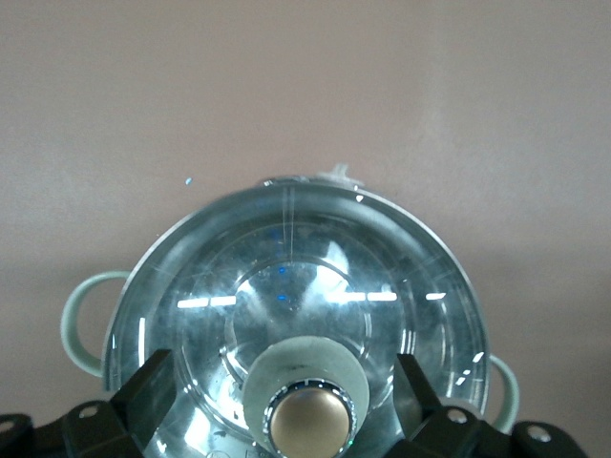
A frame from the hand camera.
<question>The gripper should point straight at the copper knob at (307, 422). How far must it move in each in-plane direction?</question>
<answer>right by 1.0 centimetres, then down by 2.6 centimetres</answer>
